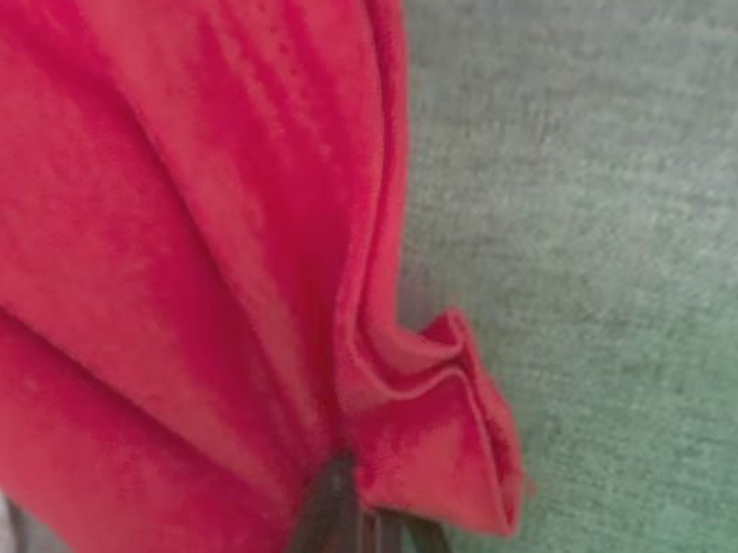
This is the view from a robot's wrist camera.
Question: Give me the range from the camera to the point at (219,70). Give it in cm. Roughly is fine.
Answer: Around 8 centimeters.

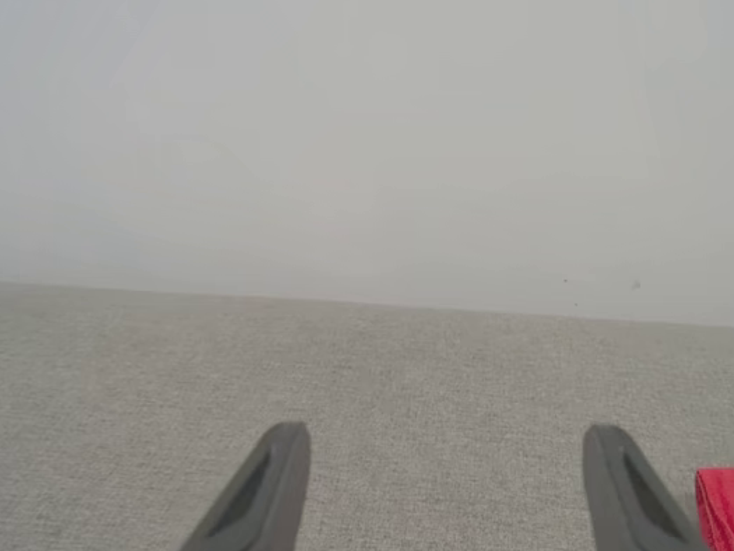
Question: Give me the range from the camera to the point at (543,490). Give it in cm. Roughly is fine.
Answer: Around 28 centimeters.

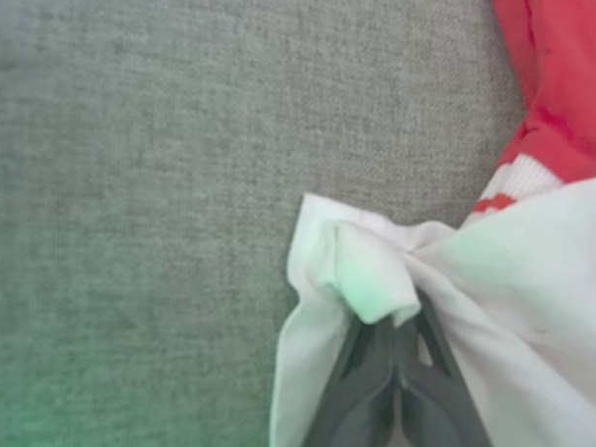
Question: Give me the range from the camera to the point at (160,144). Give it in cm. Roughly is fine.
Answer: Around 11 centimeters.

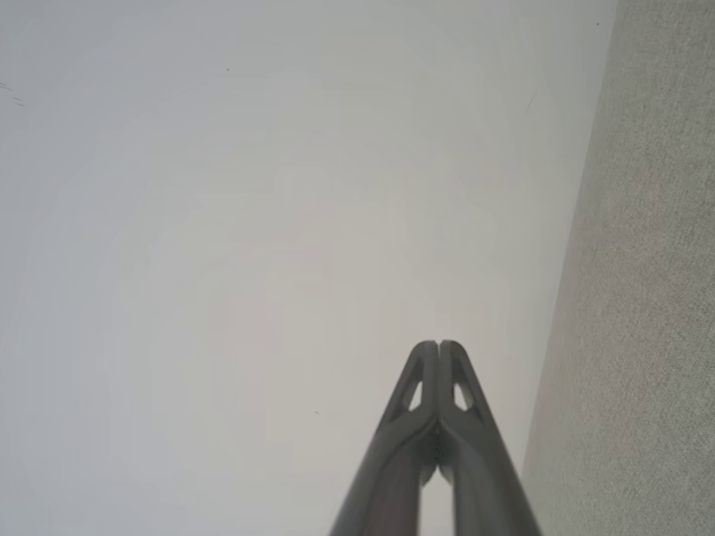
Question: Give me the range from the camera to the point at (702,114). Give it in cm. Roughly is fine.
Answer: Around 17 centimeters.

